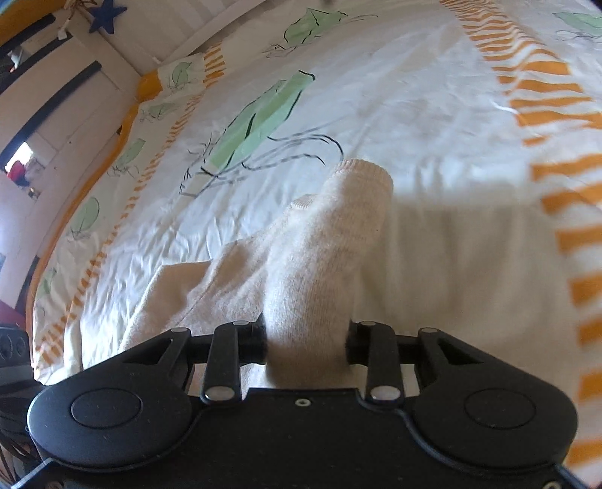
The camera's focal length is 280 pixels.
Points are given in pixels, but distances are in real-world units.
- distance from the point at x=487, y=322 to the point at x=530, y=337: 0.025 m
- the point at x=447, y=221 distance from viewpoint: 0.154 m
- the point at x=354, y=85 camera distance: 0.308 m
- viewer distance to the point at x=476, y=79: 0.209 m
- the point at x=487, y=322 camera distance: 0.113 m
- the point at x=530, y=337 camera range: 0.095 m
